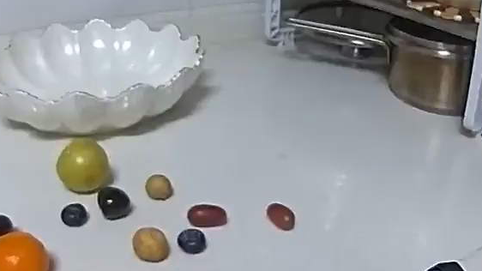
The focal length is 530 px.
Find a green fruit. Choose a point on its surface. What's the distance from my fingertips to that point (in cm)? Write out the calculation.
Where the fingertips would meet: pixel (205, 252), depth ≈ 12.9 cm
Green fruit: pixel (81, 166), depth ≈ 44.9 cm
Forward = object depth − fingertip depth = 44.9 − 12.9 = 32.0 cm
Right of the fingertips ≈ -10.5 cm
Down from the fingertips ≈ 1.5 cm
Distance = √(forward² + right² + down²) = √(32.0² + (-10.5)² + 1.5²) = 33.7 cm
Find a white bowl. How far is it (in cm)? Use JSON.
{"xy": [95, 77], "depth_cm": 70.8}
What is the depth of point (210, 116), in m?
0.61
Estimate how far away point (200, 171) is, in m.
0.50
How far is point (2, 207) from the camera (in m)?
0.44
